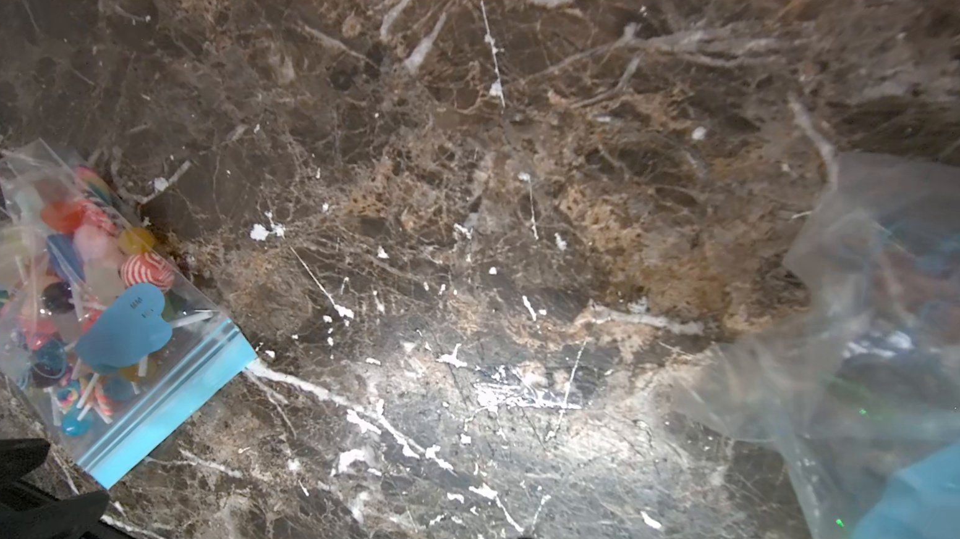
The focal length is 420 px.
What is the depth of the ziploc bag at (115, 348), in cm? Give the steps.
Physical size ≈ 14.4 cm
Opposite edges: (3, 224), (181, 422)
Apparent size = √((181 - 3)² + (422 - 224)²) = 266 px
Depth = focal length × physical size / apparent size = 420 × 14.4 / 266 = 22.7 cm
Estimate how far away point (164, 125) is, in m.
0.205
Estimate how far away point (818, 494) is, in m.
0.154
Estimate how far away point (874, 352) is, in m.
0.140
